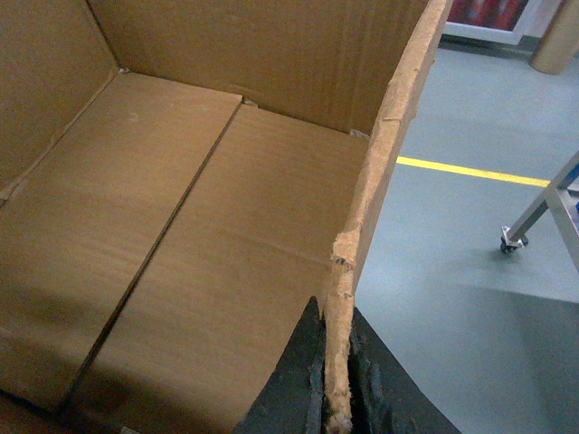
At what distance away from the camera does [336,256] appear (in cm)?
7.8

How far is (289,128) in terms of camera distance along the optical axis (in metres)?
0.34

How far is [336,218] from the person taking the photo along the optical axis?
11.53 inches

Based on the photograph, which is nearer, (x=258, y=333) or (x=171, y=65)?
(x=258, y=333)

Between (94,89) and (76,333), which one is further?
(94,89)

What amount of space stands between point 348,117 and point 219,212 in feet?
0.46

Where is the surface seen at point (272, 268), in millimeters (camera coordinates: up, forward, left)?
(-33, 270, 17)

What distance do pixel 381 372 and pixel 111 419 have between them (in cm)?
21.8

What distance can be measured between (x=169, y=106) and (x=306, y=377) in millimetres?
342

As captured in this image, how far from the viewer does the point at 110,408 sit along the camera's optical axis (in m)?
0.22

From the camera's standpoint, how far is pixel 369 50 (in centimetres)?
25.4

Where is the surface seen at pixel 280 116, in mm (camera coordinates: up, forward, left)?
(104, 348, 16)

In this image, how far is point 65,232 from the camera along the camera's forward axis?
280mm

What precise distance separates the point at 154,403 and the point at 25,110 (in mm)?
253

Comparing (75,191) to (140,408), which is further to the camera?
(75,191)

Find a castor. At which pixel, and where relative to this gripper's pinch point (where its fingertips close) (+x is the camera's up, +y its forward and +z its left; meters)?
[508, 244], offset (-0.044, 1.085, -0.690)

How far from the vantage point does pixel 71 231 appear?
11.04 inches

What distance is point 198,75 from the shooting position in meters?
0.35
